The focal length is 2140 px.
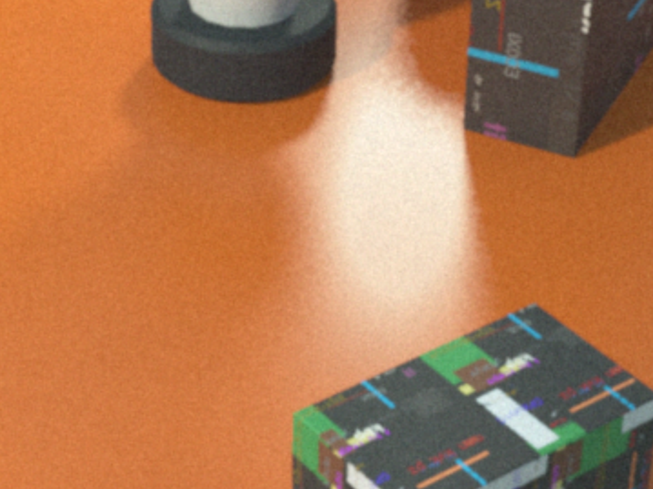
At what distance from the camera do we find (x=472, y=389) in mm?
777

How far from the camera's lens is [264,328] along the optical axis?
3.012ft

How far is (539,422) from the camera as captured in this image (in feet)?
2.501

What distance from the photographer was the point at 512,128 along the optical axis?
3.411 ft

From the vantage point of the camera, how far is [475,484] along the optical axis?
734mm

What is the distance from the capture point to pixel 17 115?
105.5 centimetres

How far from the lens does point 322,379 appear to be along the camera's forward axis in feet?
2.921

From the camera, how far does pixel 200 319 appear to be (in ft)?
3.026

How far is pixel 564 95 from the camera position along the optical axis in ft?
3.335
